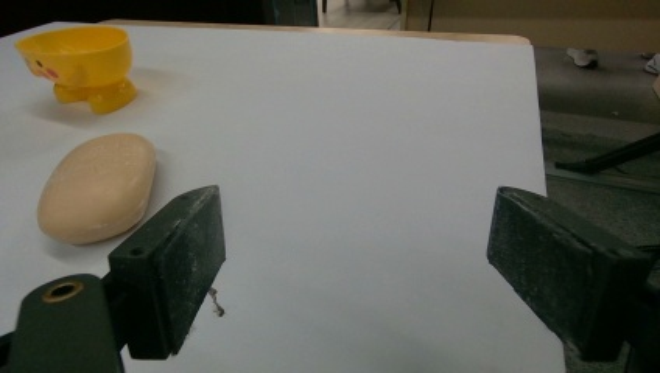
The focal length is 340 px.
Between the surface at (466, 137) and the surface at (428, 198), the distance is 2.8 inches.
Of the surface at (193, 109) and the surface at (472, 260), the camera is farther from the surface at (193, 109).
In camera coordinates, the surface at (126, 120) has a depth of 11.5 inches.
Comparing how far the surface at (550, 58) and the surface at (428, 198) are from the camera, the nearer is the surface at (428, 198).
